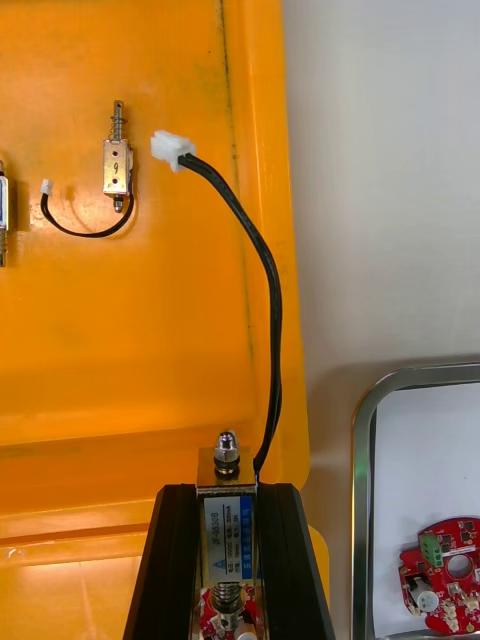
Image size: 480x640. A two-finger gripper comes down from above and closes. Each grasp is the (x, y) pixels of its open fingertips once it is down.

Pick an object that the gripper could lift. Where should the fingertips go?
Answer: [[33, 209], [78, 206]]

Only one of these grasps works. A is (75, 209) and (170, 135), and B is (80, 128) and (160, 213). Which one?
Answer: B

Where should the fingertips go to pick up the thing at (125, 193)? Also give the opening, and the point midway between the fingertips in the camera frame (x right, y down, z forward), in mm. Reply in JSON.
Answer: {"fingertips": [[89, 167], [154, 179]], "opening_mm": 38, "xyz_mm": [-64, -81, 232]}

